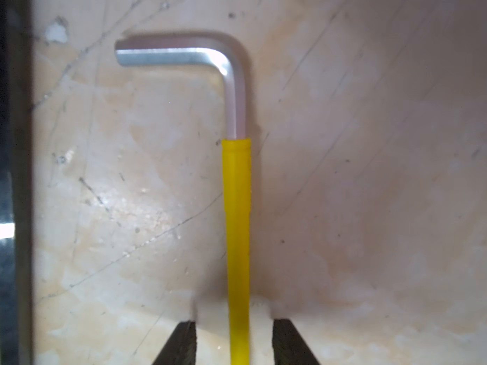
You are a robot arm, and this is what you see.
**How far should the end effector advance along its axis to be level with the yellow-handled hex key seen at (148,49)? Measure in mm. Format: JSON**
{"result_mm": 19}

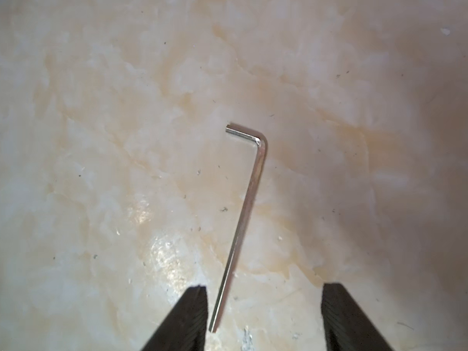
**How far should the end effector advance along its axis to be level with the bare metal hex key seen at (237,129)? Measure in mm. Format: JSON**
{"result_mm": 117}

